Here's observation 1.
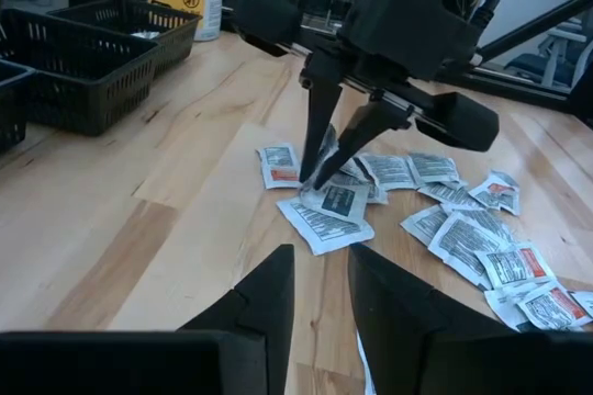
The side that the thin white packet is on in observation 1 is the right.
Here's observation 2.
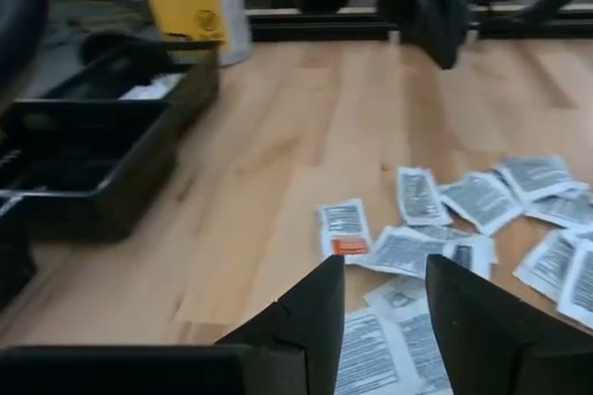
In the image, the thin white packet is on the right.
